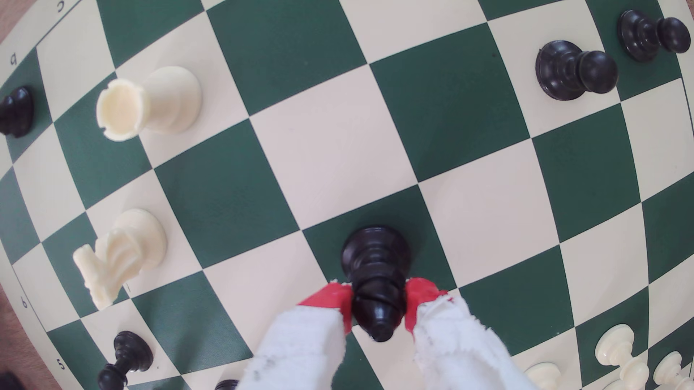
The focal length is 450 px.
In camera coordinates, the spot at (x=65, y=265) has a depth of 5 in.
The camera sees the spot at (x=584, y=110) at a depth of 5 in.
Measured from the camera, the spot at (x=664, y=270) is 5 in away.
The z-distance from the camera to the spot at (x=411, y=195) is 5 in.
As the crow flies, the spot at (x=65, y=265) to the spot at (x=60, y=37) is 4 in.
